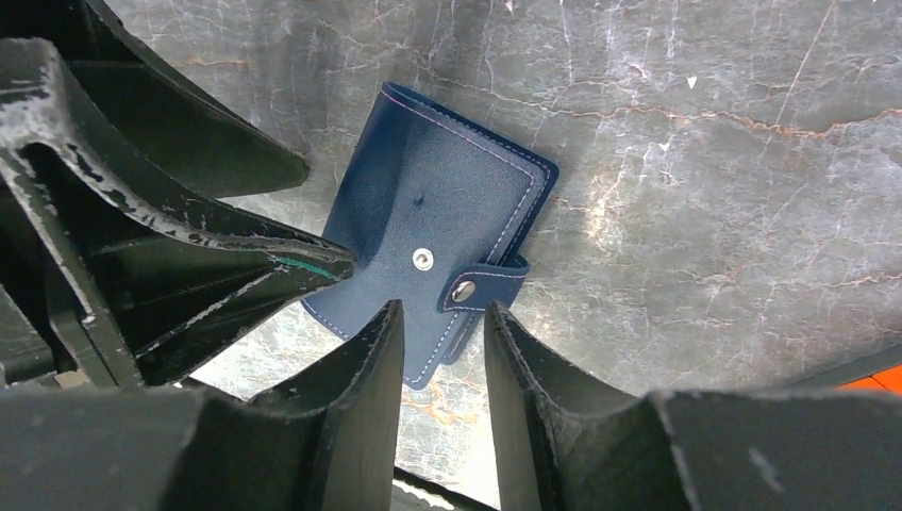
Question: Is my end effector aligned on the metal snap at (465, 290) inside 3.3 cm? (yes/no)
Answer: Yes

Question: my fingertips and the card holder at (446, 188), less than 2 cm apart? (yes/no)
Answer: No

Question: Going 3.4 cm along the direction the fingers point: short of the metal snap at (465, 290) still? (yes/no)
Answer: No

